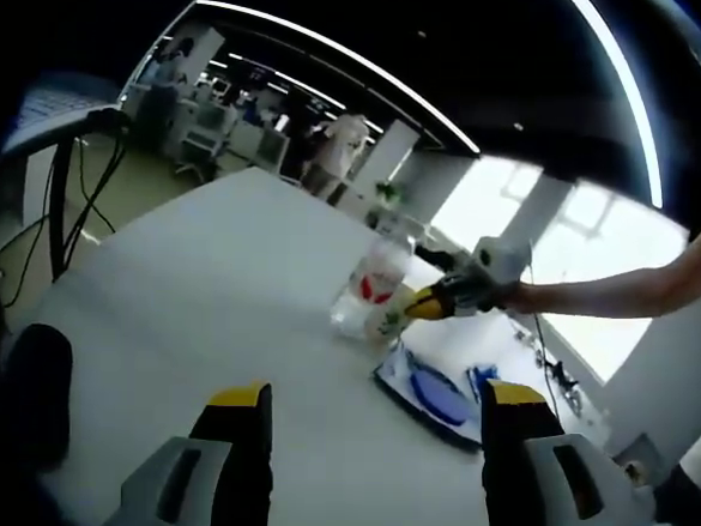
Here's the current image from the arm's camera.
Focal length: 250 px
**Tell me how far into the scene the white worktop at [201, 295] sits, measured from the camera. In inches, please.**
9.6 inches.

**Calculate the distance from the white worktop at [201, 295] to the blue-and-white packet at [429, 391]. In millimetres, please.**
306 millimetres.

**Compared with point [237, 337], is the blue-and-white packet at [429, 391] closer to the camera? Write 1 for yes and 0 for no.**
0

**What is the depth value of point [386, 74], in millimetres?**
3134 millimetres.

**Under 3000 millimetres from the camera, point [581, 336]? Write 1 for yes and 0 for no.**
1

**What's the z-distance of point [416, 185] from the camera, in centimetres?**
571.1 centimetres.

